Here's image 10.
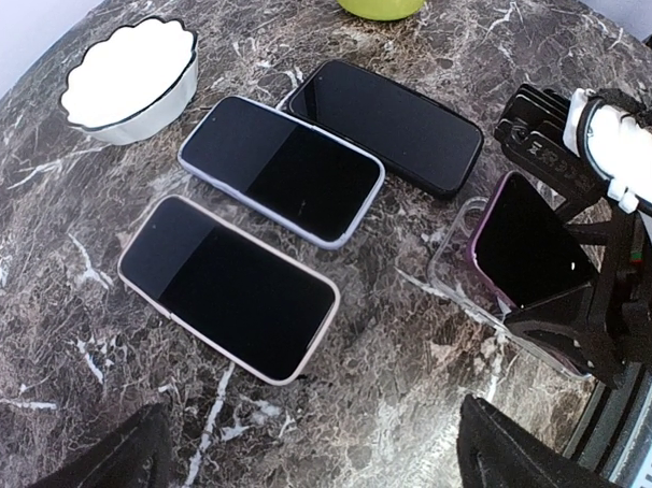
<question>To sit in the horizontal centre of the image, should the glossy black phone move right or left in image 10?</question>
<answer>Left.</answer>
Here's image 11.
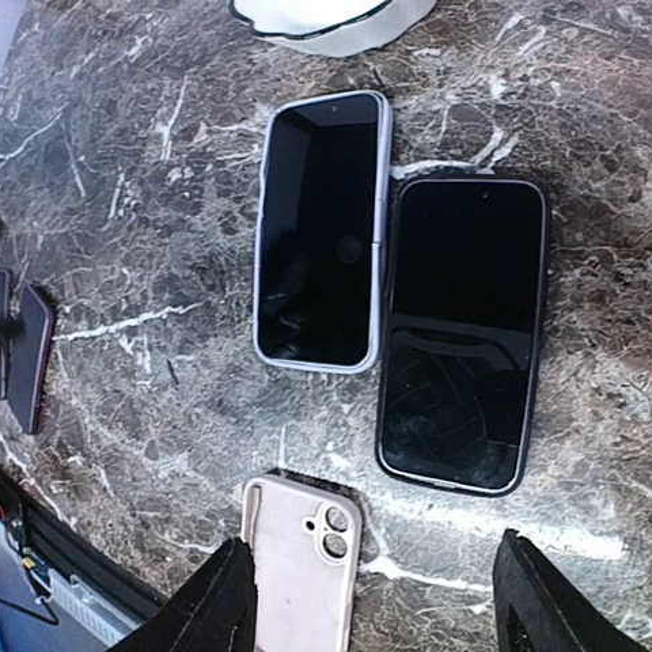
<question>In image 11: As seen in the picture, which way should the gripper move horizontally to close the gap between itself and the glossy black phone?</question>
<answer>Left.</answer>
